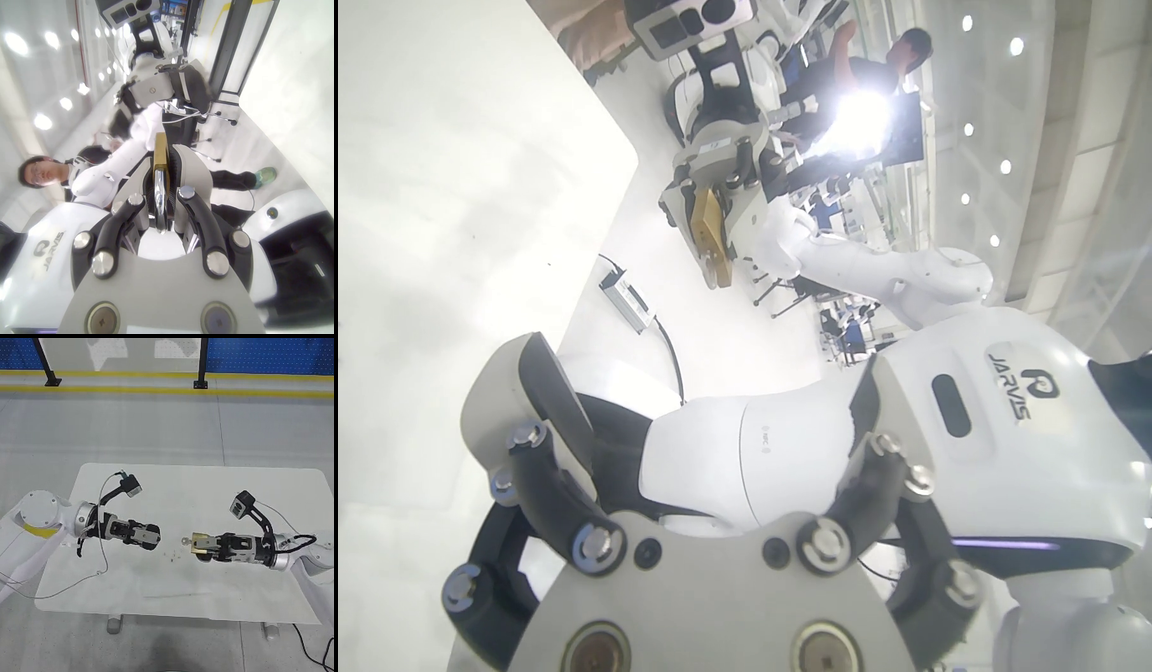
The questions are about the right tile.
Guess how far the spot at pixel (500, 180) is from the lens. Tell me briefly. Estimated at 35 cm.
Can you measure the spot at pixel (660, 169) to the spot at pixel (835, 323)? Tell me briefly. About 387 cm, straight-line.
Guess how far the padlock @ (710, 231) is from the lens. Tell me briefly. About 15 cm.
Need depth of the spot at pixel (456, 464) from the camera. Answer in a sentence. It's 25 cm away.
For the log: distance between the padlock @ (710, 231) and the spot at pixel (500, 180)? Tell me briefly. Estimated: 35 cm.
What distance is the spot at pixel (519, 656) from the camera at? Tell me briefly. Estimated at 4 cm.
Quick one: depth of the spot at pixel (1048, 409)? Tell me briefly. Approximately 26 cm.
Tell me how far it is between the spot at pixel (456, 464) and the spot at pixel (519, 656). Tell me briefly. Just about 30 cm.
